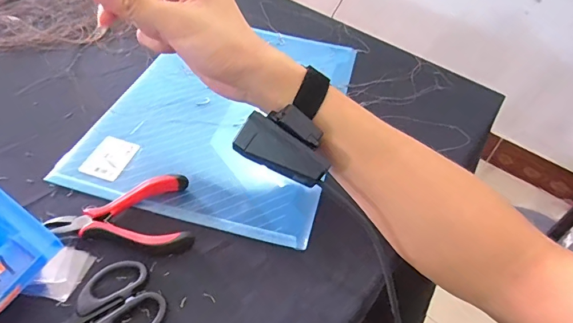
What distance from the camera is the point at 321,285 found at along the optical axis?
31.4 cm

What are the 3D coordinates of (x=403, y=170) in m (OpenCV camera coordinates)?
(0.090, 0.007, 0.310)

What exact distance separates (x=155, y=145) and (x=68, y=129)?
3.54 inches

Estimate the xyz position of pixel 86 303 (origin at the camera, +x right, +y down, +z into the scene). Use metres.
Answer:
(-0.139, 0.099, 0.282)

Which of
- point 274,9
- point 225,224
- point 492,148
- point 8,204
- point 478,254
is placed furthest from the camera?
point 492,148

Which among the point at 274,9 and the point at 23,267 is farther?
the point at 274,9

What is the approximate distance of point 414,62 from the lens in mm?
566

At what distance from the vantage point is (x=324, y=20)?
628mm

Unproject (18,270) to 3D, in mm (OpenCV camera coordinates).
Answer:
(-174, 70, 262)

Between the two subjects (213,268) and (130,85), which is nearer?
(213,268)

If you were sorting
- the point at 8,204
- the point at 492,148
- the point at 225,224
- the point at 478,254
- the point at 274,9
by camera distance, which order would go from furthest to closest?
the point at 492,148 > the point at 274,9 > the point at 225,224 > the point at 478,254 > the point at 8,204

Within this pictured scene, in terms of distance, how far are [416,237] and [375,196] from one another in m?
0.044

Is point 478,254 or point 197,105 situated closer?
point 478,254

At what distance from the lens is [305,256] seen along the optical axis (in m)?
0.325

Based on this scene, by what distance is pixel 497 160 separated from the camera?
172.3cm

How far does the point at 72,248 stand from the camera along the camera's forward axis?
1.035 ft

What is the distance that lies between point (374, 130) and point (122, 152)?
0.783ft

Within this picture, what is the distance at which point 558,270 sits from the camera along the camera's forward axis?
277mm

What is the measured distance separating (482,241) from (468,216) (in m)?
0.020

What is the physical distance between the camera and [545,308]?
0.896 ft

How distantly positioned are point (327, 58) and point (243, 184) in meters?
0.242

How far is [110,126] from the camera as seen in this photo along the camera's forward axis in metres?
0.408

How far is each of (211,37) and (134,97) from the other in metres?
0.197
